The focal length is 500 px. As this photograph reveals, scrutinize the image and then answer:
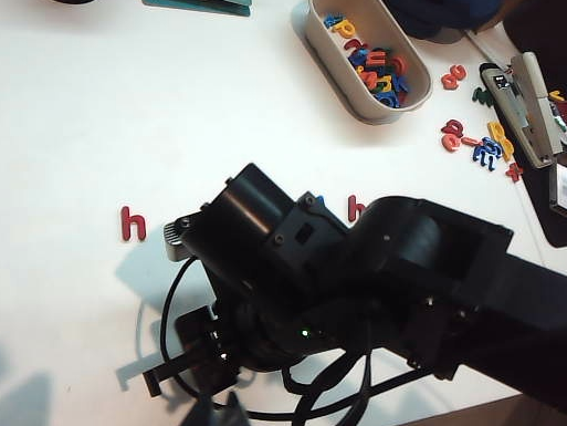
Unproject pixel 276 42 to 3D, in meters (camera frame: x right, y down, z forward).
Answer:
(-0.008, -0.207, 0.609)

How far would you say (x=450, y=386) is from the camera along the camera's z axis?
0.528 metres

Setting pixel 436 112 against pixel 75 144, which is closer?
pixel 75 144

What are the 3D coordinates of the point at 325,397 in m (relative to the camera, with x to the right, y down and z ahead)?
(0.039, 0.171, 0.468)

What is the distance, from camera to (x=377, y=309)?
217mm

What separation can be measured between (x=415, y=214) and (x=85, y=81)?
1.266 feet

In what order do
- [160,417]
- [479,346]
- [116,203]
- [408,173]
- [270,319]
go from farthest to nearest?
1. [408,173]
2. [116,203]
3. [160,417]
4. [270,319]
5. [479,346]

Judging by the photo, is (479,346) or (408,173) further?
(408,173)

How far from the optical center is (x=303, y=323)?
0.258m

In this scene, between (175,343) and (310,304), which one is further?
(175,343)

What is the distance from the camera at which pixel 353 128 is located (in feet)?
1.994

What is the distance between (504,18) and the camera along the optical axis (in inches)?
30.54

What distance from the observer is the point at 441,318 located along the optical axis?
20.9cm

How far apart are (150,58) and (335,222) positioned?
353 mm

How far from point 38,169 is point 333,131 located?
0.322m

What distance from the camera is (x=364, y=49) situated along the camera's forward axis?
0.644 meters

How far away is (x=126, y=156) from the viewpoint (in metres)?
0.479

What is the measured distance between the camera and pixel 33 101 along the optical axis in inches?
18.15

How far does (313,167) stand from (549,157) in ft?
1.184

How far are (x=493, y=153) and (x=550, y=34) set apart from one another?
24.2 centimetres

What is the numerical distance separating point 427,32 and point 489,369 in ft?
1.983

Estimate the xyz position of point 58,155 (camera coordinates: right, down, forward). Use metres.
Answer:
(-0.205, -0.052, 0.452)

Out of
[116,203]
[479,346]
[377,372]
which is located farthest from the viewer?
[377,372]
